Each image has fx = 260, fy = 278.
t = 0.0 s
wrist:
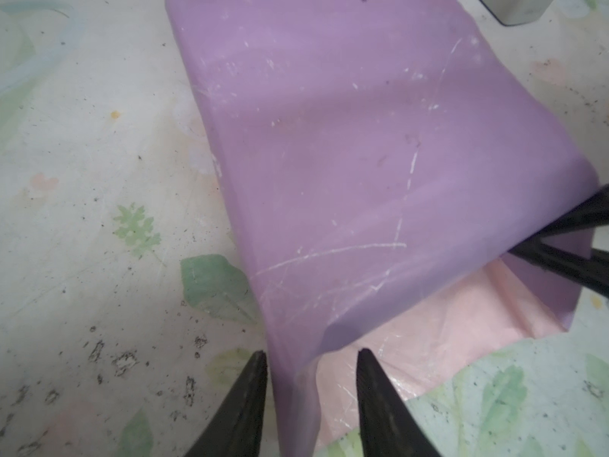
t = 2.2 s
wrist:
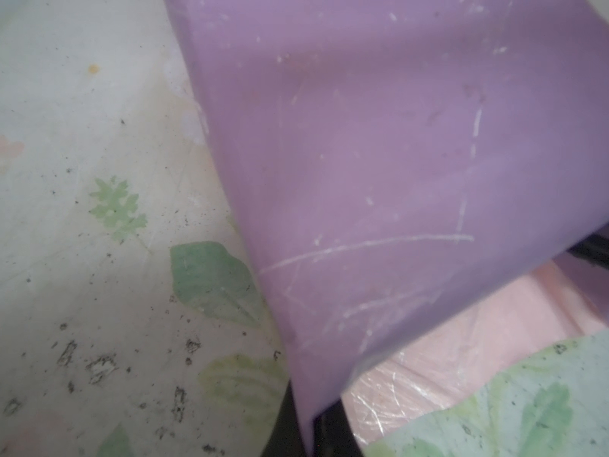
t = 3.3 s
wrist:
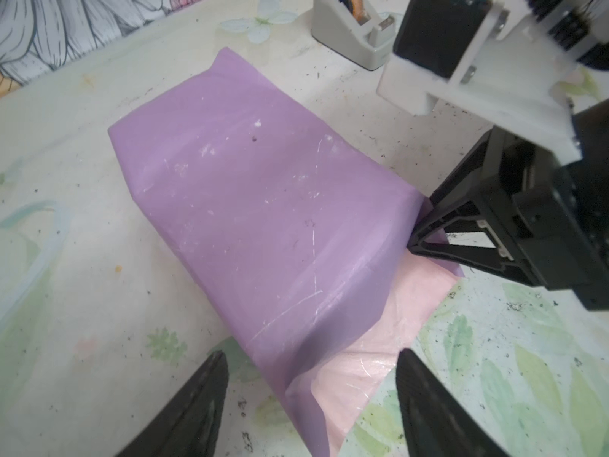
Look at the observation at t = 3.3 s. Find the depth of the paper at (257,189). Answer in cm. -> It's about 17.4 centimeters away.
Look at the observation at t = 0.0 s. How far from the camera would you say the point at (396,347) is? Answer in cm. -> 14.5 centimeters from the camera.
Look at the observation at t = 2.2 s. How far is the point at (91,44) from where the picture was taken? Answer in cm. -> It's roughly 15.6 centimeters from the lens.
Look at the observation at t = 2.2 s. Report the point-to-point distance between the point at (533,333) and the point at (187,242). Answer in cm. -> Best guess: 18.4 centimeters.
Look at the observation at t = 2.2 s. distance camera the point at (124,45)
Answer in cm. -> Around 15.7 centimeters.
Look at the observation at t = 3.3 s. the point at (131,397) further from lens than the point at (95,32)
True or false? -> false
